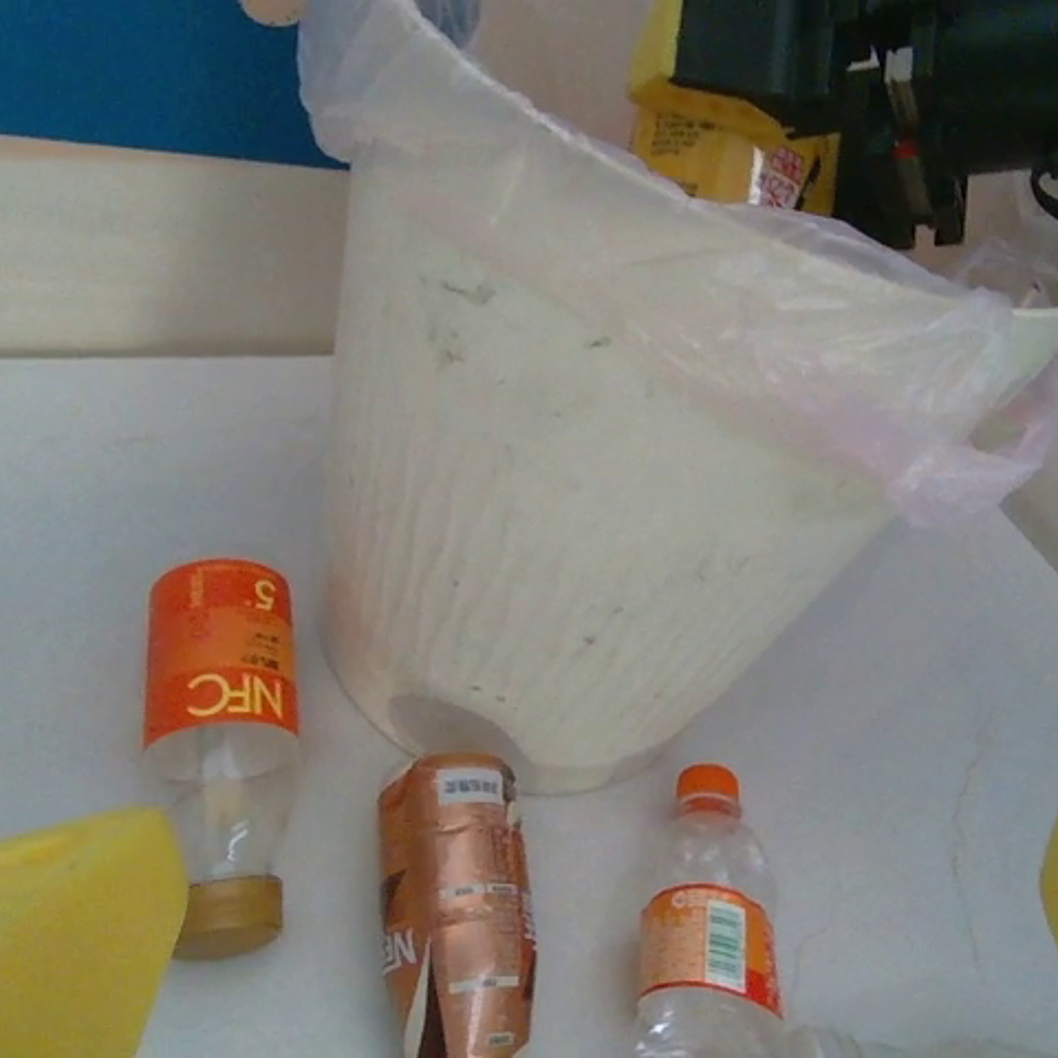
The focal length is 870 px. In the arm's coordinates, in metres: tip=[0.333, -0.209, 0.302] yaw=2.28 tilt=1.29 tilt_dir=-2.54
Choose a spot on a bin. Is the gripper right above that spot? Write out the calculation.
Bin: pixel (556, 532)
Going straight down, the gripper lands: below the image
Offset right in the image: about 0.018 m
Offset up in the image: about 0.153 m
Image right, in the arm's axes = (cos(yaw), sin(yaw)) = (cos(2.28), sin(2.28)) = (-0.651, 0.759)
Image up, in the arm's axes = (-sin(yaw), cos(yaw)) = (-0.759, -0.651)
Move = offset right * image right + offset up * image up = 0.018 * (-0.651, 0.759) + 0.153 * (-0.759, -0.651) = (-0.128, -0.086) m
Target = tip + move = (0.333, -0.209) + (-0.128, -0.086) = (0.205, -0.295) m
Distance to move = sqrt((-0.128)^2 + (-0.086)^2) = 0.154 m
Lined up (within 0.02 m)? 0.154 >= 0.02, so no
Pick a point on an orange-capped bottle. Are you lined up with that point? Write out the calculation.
Orange-capped bottle: pixel (708, 929)
Going straight down, the gripper lands: below the image
Offset right in the image: about 0.123 m
Offset up in the image: about 0.096 m
Image right, in the arm's axes = (cos(yaw), sin(yaw)) = (cos(2.28), sin(2.28)) = (-0.651, 0.759)
Image up, in the arm's axes = (-sin(yaw), cos(yaw)) = (-0.759, -0.651)
Move = offset right * image right + offset up * image up = 0.123 * (-0.651, 0.759) + 0.096 * (-0.759, -0.651) = (-0.153, 0.031) m
Target = tip + move = (0.333, -0.209) + (-0.153, 0.031) = (0.180, -0.178) m
Distance to move = sqrt((-0.153)^2 + 0.031^2) = 0.156 m
Lined up (within 0.02 m)? 0.156 >= 0.02, so no
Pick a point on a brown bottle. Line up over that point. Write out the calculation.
Brown bottle: pixel (459, 904)
Going straight down, the gripper lands: below the image
Offset right in the image: about 0.025 m
Offset up in the image: about 0.091 m
Image right, in the arm's axes = (cos(yaw), sin(yaw)) = (cos(2.28), sin(2.28)) = (-0.651, 0.759)
Image up, in the arm's axes = (-sin(yaw), cos(yaw)) = (-0.759, -0.651)
Move = offset right * image right + offset up * image up = 0.025 * (-0.651, 0.759) + 0.091 * (-0.759, -0.651) = (-0.085, -0.040) m
Target = tip + move = (0.333, -0.209) + (-0.085, -0.040) = (0.248, -0.249) m
Distance to move = sqrt((-0.085)^2 + (-0.040)^2) = 0.094 m
Lined up already (within 0.02 m)? 0.094 >= 0.02, so no
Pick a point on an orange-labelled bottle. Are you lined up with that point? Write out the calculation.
Orange-labelled bottle: pixel (219, 730)
Going straight down, the gripper lands: below the image
Offset right in the image: about -0.075 m
Offset up in the image: about 0.143 m
Image right, in the arm's axes = (cos(yaw), sin(yaw)) = (cos(2.28), sin(2.28)) = (-0.651, 0.759)
Image up, in the arm's axes = (-sin(yaw), cos(yaw)) = (-0.759, -0.651)
Move = offset right * image right + offset up * image up = -0.075 * (-0.651, 0.759) + 0.143 * (-0.759, -0.651) = (-0.060, -0.150) m
Target = tip + move = (0.333, -0.209) + (-0.060, -0.150) = (0.273, -0.359) m
Distance to move = sqrt((-0.060)^2 + (-0.150)^2) = 0.162 m
Lined up (within 0.02 m)? 0.162 >= 0.02, so no
